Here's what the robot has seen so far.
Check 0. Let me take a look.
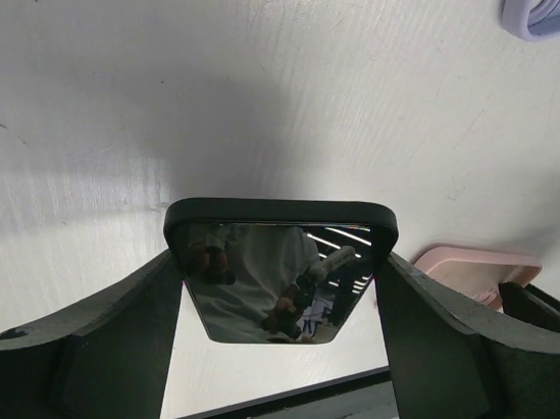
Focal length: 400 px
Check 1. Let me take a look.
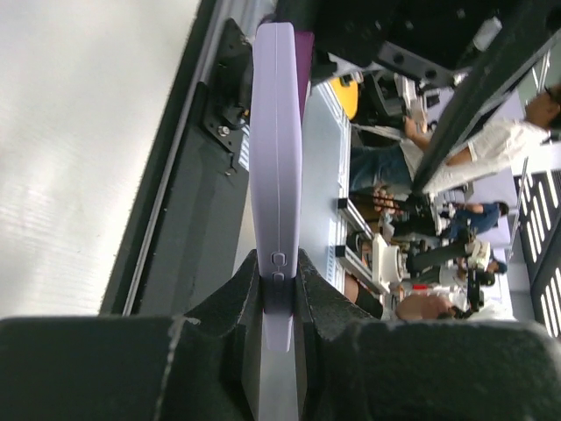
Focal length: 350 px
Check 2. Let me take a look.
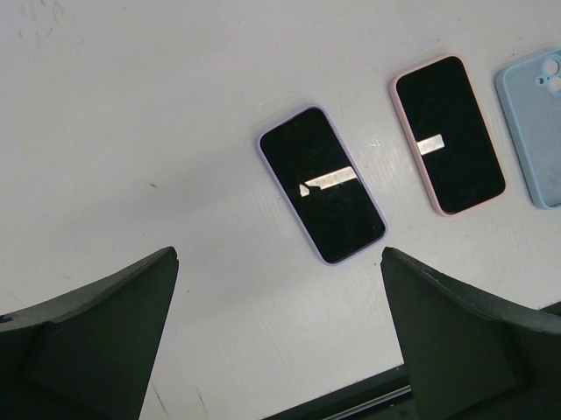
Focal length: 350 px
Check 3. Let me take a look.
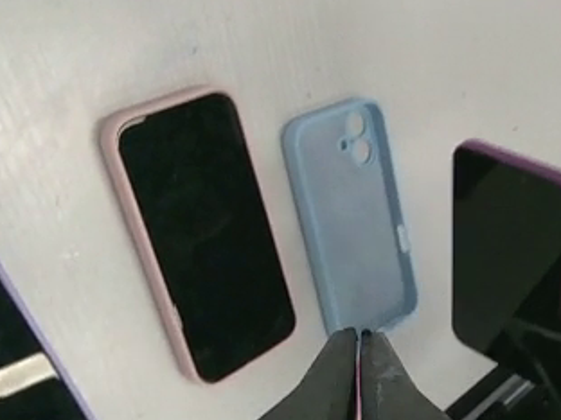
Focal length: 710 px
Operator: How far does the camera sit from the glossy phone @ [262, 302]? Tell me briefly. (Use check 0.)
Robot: 15.1 centimetres or so.
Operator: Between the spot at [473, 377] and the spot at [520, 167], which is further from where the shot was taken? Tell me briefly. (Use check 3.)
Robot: That would be the spot at [473, 377].
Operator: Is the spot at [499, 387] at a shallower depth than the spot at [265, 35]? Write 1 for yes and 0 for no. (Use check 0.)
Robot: 1
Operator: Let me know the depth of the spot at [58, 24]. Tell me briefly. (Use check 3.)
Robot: 32.9 centimetres or so.
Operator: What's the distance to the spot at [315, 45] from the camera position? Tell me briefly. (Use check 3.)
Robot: About 41.9 centimetres.
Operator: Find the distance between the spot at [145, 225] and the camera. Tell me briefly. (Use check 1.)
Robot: It's roughly 34.3 centimetres from the lens.
